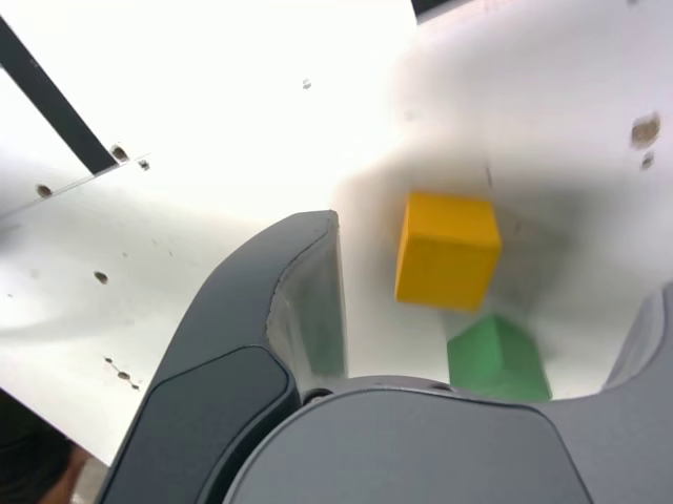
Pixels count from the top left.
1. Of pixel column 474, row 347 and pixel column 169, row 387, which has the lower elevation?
Pixel column 474, row 347.
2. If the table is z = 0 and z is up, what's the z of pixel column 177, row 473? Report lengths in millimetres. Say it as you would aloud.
One hundred sixty-four millimetres.
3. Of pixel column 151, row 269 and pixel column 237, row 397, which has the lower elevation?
Pixel column 151, row 269.
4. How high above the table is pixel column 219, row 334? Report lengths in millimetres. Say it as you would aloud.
One hundred thirty-eight millimetres.
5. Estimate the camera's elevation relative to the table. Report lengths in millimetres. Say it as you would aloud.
One hundred eighty-seven millimetres.
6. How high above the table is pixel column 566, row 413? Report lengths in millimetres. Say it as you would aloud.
One hundred fifty-two millimetres.
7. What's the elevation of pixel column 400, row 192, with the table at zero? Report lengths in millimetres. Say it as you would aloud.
Zero millimetres.
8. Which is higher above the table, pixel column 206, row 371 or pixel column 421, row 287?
Pixel column 206, row 371.
